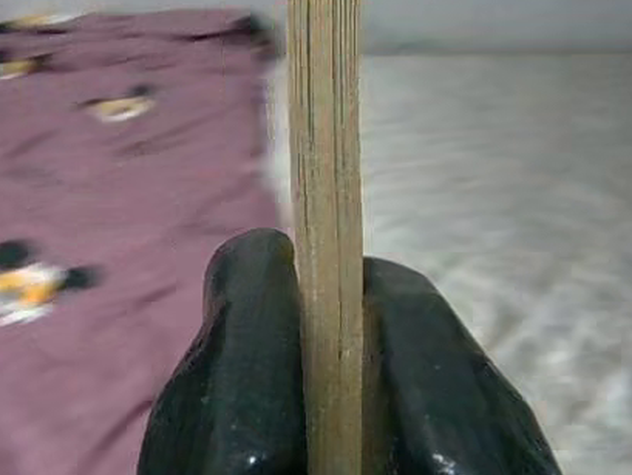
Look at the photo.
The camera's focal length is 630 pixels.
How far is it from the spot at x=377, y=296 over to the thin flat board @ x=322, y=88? The distance is about 0.027 m.
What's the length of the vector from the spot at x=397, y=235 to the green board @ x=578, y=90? I can't see the green board here.
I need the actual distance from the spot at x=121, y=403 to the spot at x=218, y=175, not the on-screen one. Looks like 0.394 m.
